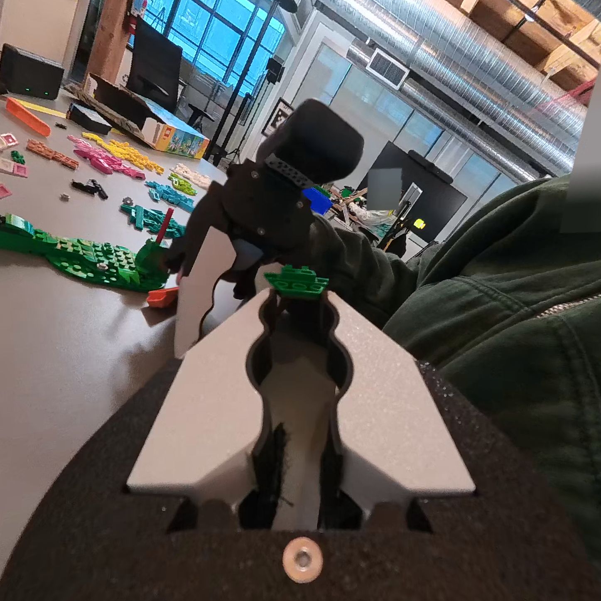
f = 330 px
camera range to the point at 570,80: 4342 mm
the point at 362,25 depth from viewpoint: 5016 mm
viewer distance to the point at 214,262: 235 mm
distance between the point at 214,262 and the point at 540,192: 248 mm
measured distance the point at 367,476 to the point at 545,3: 5386 mm
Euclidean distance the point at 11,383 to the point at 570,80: 6028 mm
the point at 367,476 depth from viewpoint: 65 mm
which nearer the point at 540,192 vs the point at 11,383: The point at 11,383
